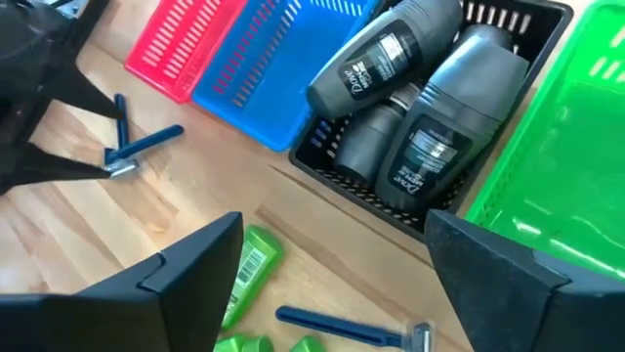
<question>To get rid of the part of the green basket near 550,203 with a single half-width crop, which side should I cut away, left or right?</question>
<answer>right</answer>
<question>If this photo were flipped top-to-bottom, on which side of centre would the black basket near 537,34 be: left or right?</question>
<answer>right</answer>
